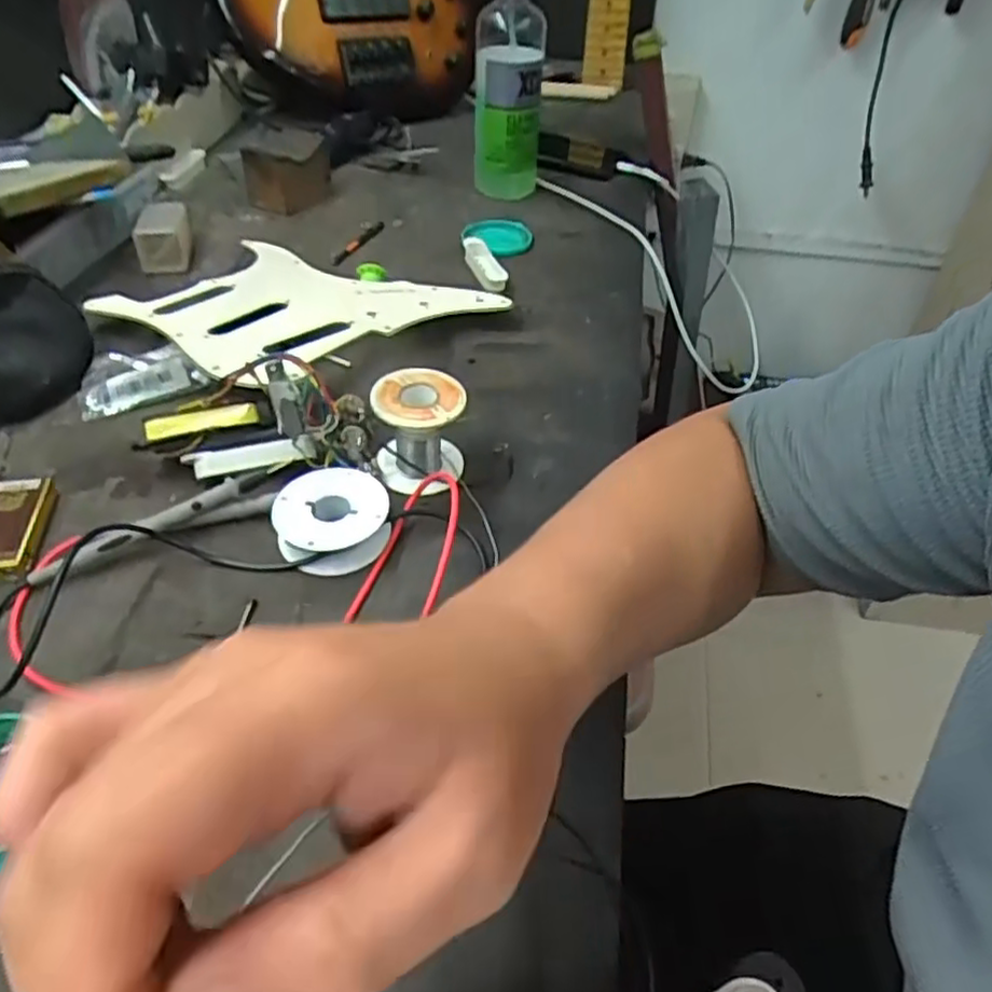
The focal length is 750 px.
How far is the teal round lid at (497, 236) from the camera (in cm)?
69.5
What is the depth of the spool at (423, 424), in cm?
44.1
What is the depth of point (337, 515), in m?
0.399
